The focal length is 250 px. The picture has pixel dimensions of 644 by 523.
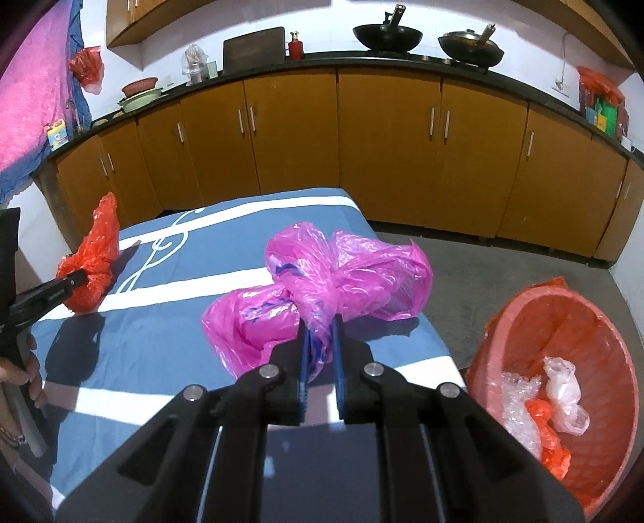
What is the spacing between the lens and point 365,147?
34.34 inches

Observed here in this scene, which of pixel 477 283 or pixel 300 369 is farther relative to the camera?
pixel 477 283

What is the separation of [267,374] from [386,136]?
37.12 inches

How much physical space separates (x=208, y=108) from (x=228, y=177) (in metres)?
0.362

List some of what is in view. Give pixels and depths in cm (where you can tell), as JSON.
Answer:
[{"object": "crumpled pink plastic bag", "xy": [322, 281], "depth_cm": 12.5}, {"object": "red trash basket", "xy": [559, 322]}, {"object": "red bottle", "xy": [294, 46]}]

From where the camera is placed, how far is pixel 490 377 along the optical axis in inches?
5.48

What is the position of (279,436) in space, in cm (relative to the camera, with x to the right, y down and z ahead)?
(-2.6, 11.1, 12.7)

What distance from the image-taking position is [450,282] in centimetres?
88.1

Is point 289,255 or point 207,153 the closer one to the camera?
point 289,255

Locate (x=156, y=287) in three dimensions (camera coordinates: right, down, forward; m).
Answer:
(-0.186, 0.029, 0.235)

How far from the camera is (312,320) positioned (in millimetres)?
111

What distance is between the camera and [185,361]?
0.168 metres

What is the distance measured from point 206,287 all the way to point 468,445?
245mm

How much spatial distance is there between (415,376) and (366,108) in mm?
896

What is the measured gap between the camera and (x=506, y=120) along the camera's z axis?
0.616m

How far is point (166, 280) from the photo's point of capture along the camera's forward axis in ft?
0.796

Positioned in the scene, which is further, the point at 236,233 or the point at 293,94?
the point at 293,94

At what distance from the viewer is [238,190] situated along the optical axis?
3.748 feet
